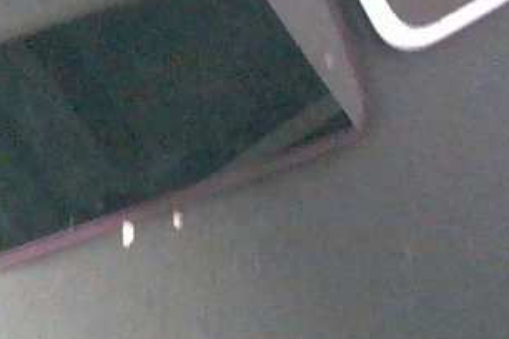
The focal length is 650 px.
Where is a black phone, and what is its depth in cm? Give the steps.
Location: (69, 128)
Opposite edges: (109, 6), (170, 203)
Span in pixels = √((170 - 109)² + (203 - 6)²) = 206 px
Real span ≈ 7.2 cm
Distance from the camera = focal length · real span / span in pixels = 650 · 7.2 / 206 = 22.7 cm
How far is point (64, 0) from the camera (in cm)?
22.9
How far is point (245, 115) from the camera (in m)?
0.231
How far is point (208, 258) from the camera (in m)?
0.226
